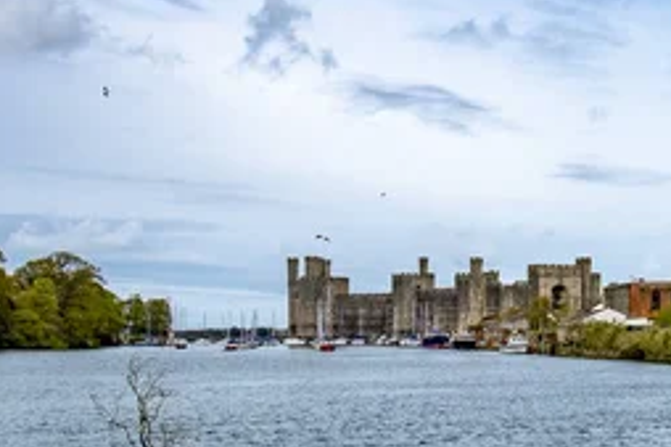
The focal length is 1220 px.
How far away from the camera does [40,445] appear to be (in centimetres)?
2836

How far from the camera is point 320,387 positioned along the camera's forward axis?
57.1m

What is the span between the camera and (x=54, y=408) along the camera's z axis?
136ft

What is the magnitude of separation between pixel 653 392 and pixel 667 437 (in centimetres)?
2009

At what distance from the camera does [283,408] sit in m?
41.7

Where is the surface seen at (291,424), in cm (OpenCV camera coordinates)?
(-120, 561, 3419)

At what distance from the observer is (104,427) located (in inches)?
1320

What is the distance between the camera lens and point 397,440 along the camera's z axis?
28.5 meters

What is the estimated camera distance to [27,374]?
71802 millimetres

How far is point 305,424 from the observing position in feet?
112

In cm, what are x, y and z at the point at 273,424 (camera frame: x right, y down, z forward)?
(-172, 563, 3434)

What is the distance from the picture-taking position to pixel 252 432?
31.8 meters

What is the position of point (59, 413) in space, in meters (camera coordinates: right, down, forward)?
(-8.52, 5.95, 38.92)
